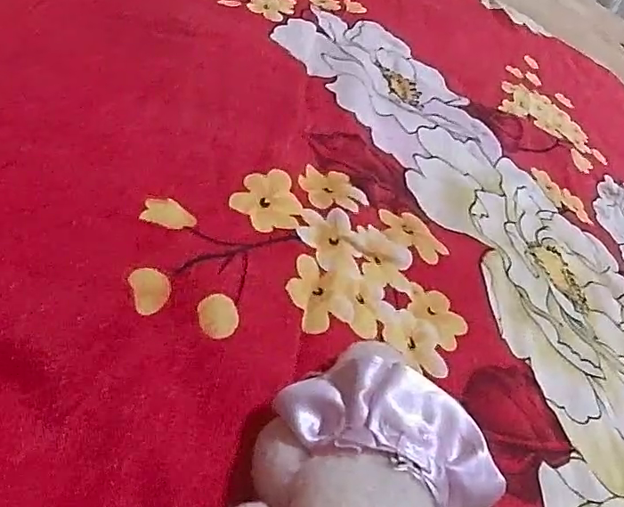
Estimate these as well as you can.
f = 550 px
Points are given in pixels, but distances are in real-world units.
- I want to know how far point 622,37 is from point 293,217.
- 51.1 inches
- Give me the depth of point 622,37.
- 43.4 inches
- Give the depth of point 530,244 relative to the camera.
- 10.4 inches
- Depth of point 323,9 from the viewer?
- 13.4 inches
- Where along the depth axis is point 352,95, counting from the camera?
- 11.0 inches
